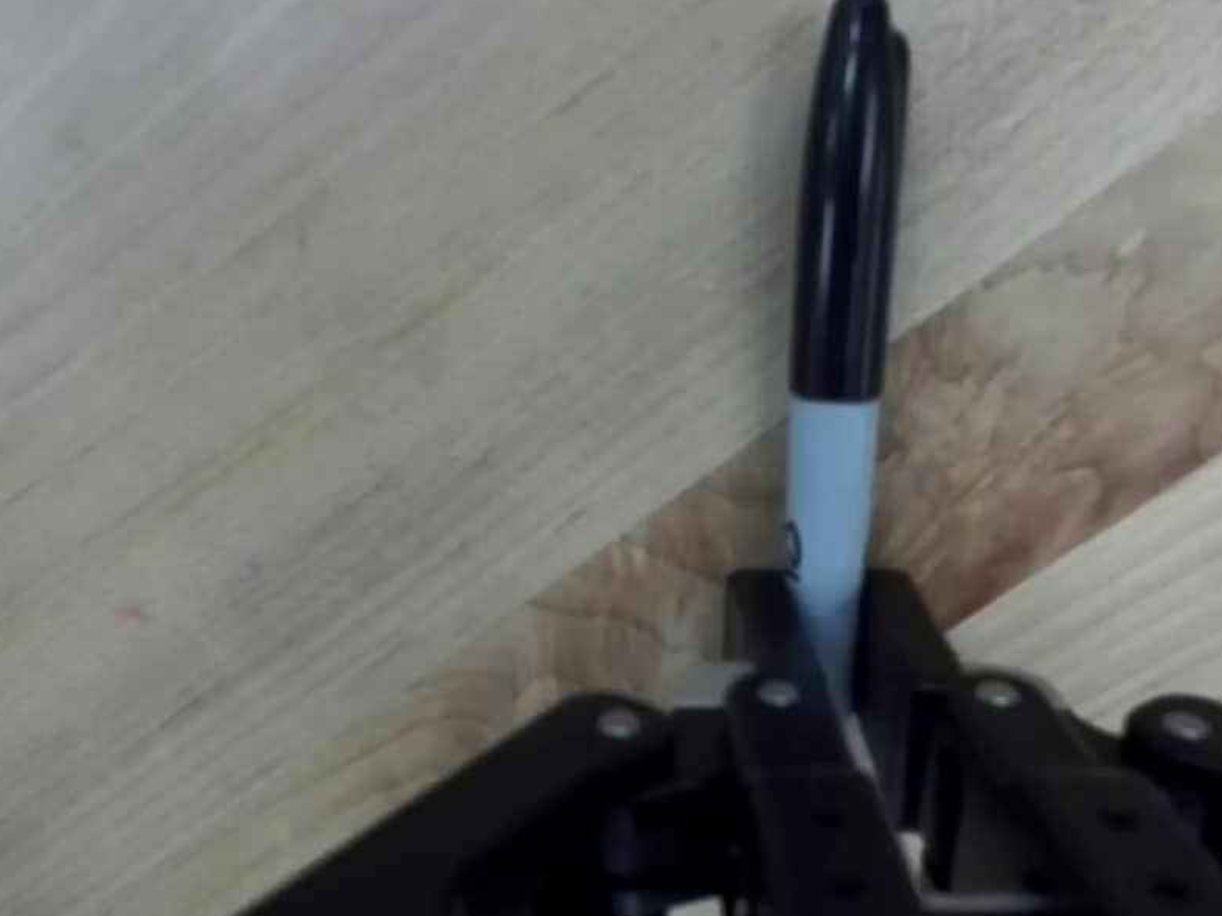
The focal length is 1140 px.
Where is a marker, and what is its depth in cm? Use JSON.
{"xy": [850, 197], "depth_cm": 14.5}
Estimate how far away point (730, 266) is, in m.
0.161
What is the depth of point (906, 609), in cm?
15.4
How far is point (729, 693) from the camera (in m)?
0.129
